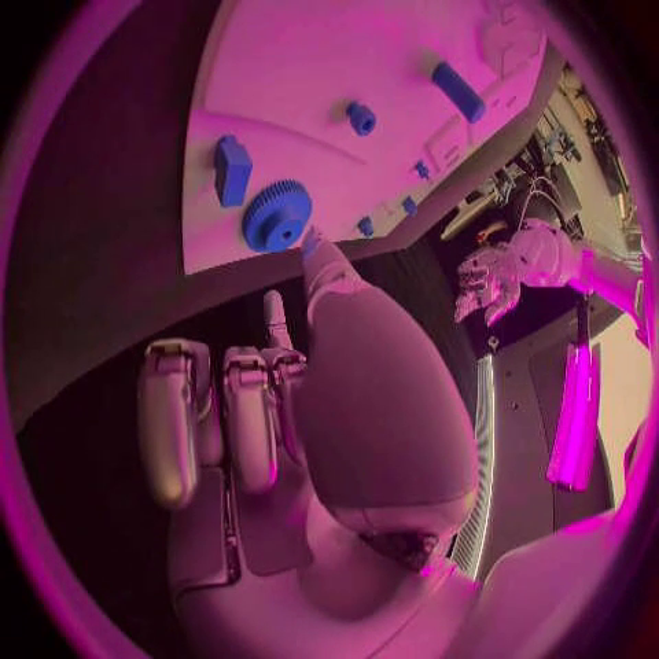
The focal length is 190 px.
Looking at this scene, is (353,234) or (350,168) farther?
(353,234)

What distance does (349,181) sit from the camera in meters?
0.156

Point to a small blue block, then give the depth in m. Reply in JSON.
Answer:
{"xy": [231, 168], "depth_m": 0.063}

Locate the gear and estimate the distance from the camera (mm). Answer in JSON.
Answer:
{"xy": [278, 214], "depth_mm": 126}

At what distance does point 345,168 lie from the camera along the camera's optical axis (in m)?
0.134

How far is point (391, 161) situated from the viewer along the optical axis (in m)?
0.157

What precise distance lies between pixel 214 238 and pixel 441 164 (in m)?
0.296

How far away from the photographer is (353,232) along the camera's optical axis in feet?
0.912

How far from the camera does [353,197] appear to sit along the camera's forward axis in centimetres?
18.7

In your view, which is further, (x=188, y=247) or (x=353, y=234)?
(x=353, y=234)

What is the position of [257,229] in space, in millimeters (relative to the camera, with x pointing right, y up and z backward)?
(-52, 61, -129)

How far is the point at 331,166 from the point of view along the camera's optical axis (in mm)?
125

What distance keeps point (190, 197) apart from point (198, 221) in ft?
0.065

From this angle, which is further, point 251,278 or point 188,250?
point 251,278

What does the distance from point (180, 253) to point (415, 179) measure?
0.301 meters

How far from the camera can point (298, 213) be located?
0.137 meters

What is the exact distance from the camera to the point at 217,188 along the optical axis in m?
0.076

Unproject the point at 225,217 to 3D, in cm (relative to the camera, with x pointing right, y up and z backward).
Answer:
(-7.1, 6.3, -11.1)

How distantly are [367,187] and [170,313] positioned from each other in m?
0.249
